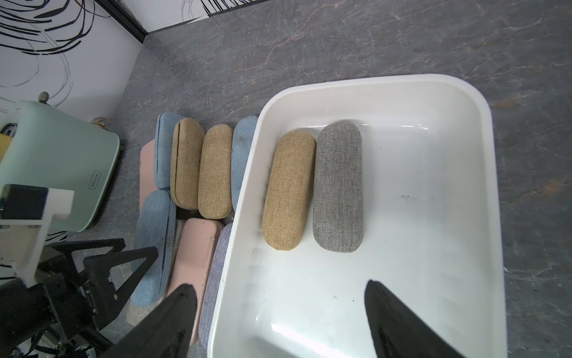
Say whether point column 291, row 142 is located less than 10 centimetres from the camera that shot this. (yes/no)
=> No.
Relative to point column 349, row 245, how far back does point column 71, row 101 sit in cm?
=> Approximately 30.5 centimetres.
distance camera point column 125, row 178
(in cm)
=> Approximately 47.3 centimetres.
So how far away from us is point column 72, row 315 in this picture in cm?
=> Approximately 20.0 centimetres.
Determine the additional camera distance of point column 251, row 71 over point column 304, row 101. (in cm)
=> Approximately 13.7 centimetres.
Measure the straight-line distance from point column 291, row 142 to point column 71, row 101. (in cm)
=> Approximately 64.1 centimetres.
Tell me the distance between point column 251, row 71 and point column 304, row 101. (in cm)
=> Approximately 19.7 centimetres.
